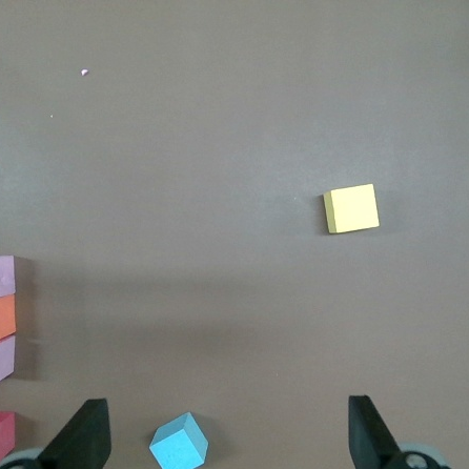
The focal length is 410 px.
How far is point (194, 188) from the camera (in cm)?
61.5
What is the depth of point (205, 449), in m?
0.62
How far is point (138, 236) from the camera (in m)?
0.62
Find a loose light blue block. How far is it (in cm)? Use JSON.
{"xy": [178, 445], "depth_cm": 58.8}
